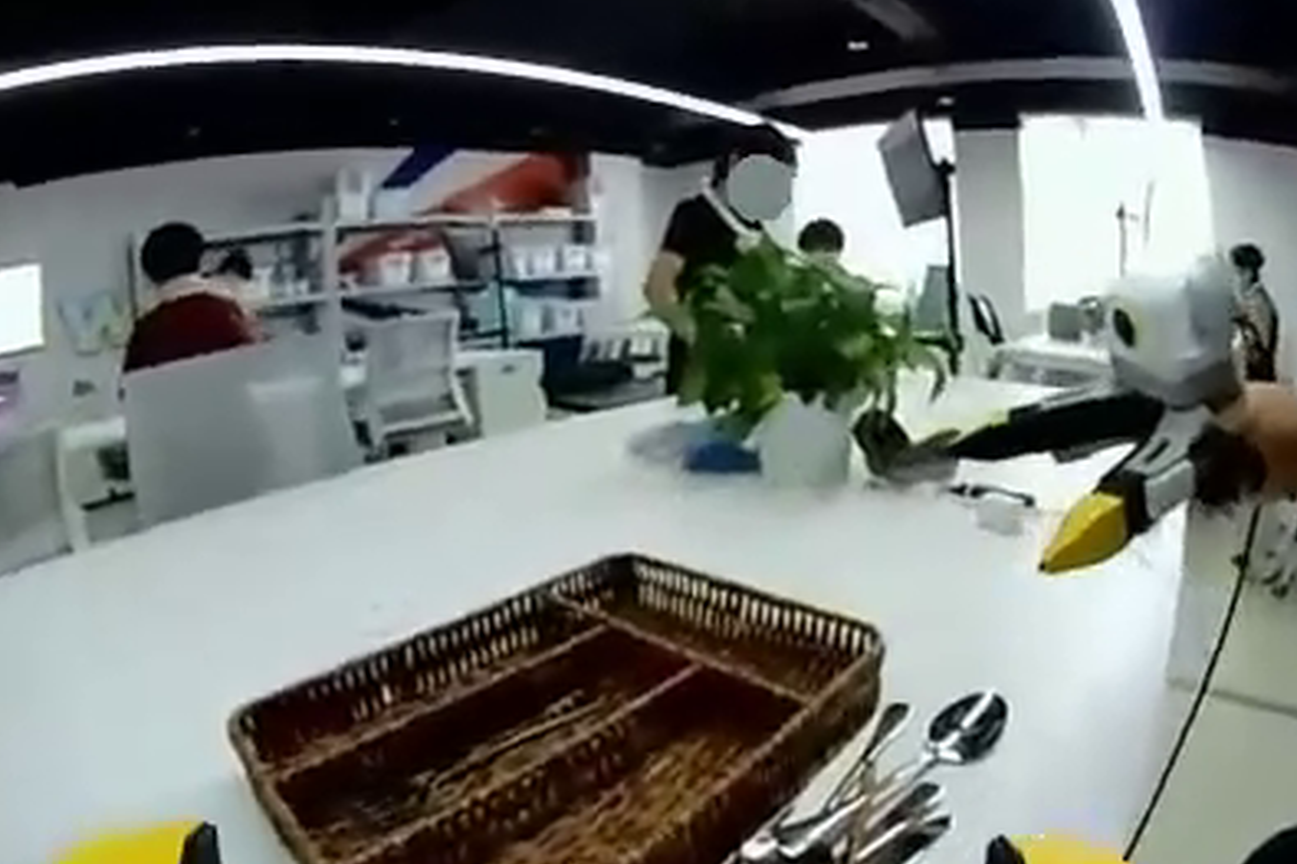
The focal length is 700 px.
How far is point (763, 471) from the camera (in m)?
0.971
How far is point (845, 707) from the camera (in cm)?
38.5
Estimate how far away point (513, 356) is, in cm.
305.4
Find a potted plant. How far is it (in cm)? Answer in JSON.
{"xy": [802, 356], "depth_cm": 81.7}
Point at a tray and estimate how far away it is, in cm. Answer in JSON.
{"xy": [500, 786], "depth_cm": 31.7}
